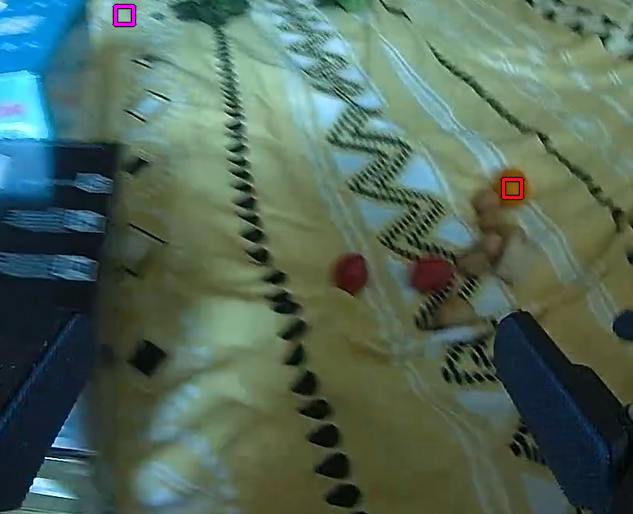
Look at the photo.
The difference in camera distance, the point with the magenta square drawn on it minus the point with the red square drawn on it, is 9 in.
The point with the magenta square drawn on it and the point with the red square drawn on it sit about 24 in from each other.
